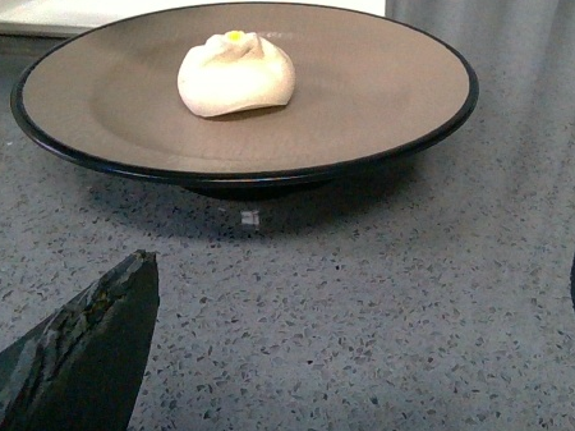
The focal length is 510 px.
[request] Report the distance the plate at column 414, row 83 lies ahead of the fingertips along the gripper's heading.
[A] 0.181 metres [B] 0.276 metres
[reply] A
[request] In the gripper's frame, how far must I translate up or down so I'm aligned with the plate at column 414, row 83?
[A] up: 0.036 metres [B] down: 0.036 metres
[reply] B
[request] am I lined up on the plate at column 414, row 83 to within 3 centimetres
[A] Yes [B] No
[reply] B
